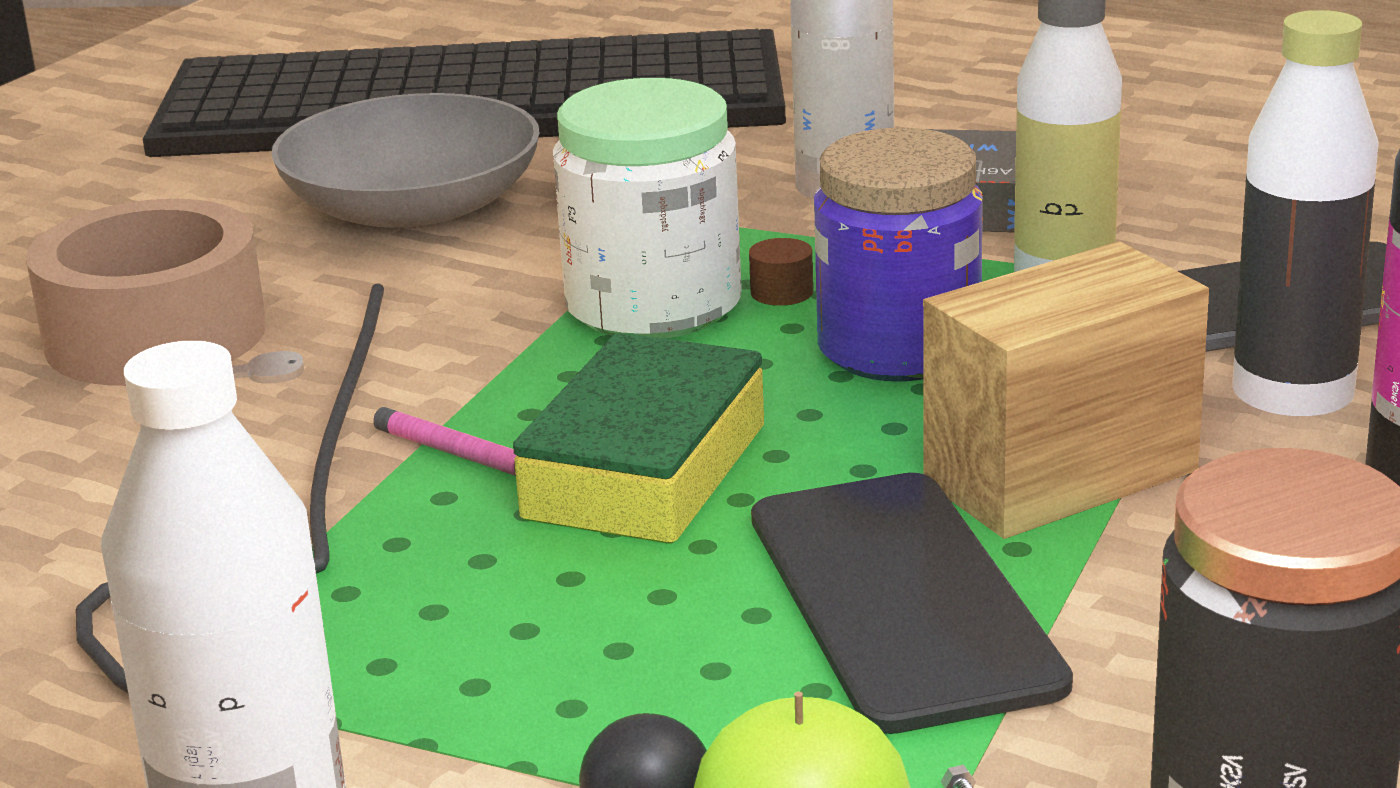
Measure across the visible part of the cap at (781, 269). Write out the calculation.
Physical size ≈ 3.3 cm
Opposite edges: (781, 238), (781, 305)
Size in the image = 305 − 238 = 67 px
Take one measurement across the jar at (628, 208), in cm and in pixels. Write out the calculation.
Physical size ≈ 8.1 cm
Opposite edges: (558, 211), (737, 204)
Size in the image = √((737 − 558)² + (211 − 204)²) = 179 px
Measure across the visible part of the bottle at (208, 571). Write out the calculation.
Physical size ≈ 5.9 cm
Opposite edges: (108, 586), (312, 557)
Size in the image = √((312 − 108)² + (586 − 557)²) = 206 px
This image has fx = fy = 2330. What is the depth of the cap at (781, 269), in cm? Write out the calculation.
Depth = focal length × physical size / size in the image = 2330 × 3.3 / 67 = 114.8 cm
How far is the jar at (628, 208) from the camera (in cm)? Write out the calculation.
Depth = focal length × physical size / size in the image = 2330 × 8.1 / 179 = 105.4 cm
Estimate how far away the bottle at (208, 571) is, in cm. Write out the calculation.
Depth = focal length × physical size / size in the image = 2330 × 5.9 / 206 = 66.7 cm
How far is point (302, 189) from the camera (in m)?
1.172
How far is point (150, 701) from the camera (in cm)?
68.8
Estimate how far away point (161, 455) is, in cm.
66.2
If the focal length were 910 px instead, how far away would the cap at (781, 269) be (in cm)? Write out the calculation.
Depth = focal length × physical size / size in the image = 910 × 3.3 / 67 = 44.8 cm
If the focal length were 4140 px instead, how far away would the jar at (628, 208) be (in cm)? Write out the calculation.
Depth = focal length × physical size / size in the image = 4140 × 8.1 / 179 = 187.3 cm
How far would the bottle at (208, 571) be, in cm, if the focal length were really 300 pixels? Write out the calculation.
Depth = focal length × physical size / size in the image = 300 × 5.9 / 206 = 8.6 cm
